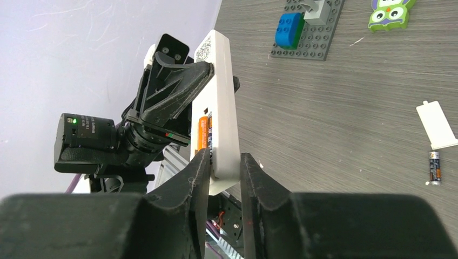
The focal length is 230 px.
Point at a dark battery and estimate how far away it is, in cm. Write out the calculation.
Position in the image: (435, 164)
Edge pixels: (434, 151), (435, 184)
Size in the image = √((435 - 434)² + (184 - 151)²) = 33 px
Real size ≈ 4.2 cm
Depth = focal length · real size / size in the image = 230 · 4.2 / 33 = 29.3 cm
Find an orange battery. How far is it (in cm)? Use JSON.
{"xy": [202, 137], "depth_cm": 16.4}
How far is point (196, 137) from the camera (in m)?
0.171
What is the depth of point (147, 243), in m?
0.039
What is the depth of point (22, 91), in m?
0.504
